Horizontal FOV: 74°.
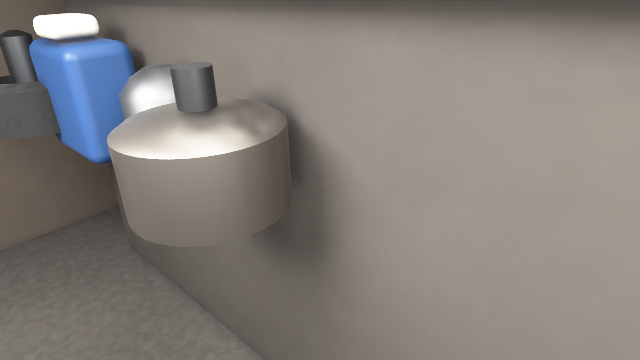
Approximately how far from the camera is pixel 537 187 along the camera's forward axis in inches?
30.52

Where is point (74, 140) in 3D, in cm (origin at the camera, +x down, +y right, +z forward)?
(-15.6, -96.9, 167.2)

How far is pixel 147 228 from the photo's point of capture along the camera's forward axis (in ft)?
3.243

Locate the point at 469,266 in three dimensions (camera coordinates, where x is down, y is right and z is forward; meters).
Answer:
(0.191, 0.331, 0.938)

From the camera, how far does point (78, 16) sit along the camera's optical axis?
1.550 m

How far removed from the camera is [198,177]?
907mm

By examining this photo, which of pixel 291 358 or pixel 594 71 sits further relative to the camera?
pixel 291 358

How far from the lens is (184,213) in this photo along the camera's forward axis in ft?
3.086

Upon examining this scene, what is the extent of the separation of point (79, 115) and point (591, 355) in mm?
1676

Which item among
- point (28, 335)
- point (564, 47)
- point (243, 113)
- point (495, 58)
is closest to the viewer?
point (564, 47)

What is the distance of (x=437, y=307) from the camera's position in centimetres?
104.5

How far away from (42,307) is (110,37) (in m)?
1.430

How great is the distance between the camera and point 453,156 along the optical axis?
87.3 centimetres

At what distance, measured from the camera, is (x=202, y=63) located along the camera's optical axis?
103.7cm

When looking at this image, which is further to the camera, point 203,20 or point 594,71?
point 203,20

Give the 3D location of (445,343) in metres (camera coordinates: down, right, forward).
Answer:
(0.412, 0.316, 1.068)

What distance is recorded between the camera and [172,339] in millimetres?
1972

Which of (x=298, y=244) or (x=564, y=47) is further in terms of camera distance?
(x=298, y=244)

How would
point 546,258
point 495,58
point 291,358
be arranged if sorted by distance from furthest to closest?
1. point 291,358
2. point 546,258
3. point 495,58

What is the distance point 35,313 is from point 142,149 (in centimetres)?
180.1

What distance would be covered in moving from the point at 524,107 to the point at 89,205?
3027 millimetres

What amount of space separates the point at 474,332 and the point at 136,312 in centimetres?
175.3

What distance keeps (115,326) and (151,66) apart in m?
1.341
